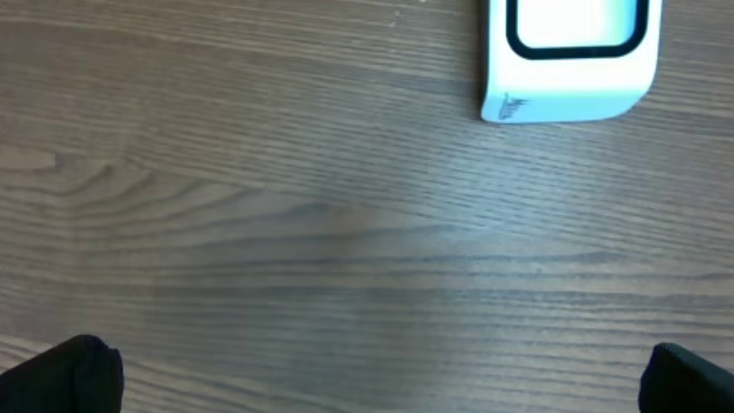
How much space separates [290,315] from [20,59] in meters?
0.255

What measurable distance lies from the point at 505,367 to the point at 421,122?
0.161 metres

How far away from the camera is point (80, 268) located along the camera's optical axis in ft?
1.176

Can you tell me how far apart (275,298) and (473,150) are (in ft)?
0.516

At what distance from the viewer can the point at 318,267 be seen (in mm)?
347

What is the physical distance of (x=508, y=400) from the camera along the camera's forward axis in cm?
33.6

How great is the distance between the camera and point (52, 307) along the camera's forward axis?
35.9 cm

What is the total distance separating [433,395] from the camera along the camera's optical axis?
33.9 cm

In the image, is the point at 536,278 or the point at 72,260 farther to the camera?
the point at 72,260

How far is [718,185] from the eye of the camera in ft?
1.082

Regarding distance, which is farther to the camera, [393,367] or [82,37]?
[82,37]

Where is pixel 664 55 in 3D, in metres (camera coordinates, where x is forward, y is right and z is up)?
(0.335, 0.190, 0.096)

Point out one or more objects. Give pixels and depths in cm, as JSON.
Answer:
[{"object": "table", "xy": [258, 210], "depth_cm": 35.1}]

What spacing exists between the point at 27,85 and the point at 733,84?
1.524ft

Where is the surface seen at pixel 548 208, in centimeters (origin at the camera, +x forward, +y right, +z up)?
(33.8, 11.4, -0.1)

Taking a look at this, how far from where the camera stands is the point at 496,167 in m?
0.341

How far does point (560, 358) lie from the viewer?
13.16 inches
